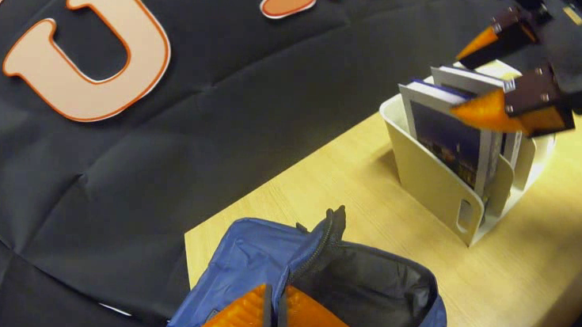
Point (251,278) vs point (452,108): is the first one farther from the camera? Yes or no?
Yes.
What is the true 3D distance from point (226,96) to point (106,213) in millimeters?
413 millimetres.
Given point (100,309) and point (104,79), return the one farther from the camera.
Point (100,309).
